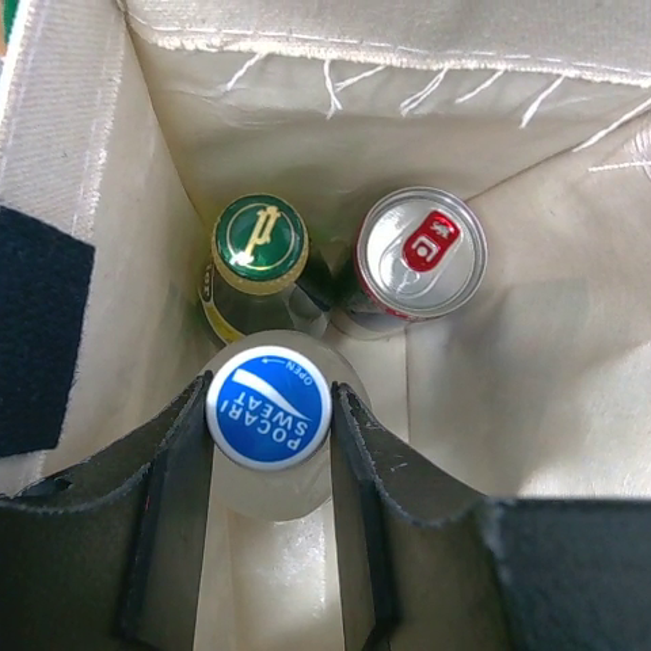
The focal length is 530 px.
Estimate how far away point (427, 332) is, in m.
0.31
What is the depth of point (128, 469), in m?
0.08
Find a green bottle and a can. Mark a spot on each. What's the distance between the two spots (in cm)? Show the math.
Green bottle: pixel (265, 278), depth ≈ 14.8 cm
Can: pixel (415, 267), depth ≈ 20.5 cm
Offset in the image plane ≈ 5.5 cm
Depth offset = 20.5 - 14.8 = 5.7 cm
Straight-line distance = √(offset in the image plane² + depth offset²) = √(5.5² + 5.7²) = 7.9 cm
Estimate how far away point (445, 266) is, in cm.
20.6
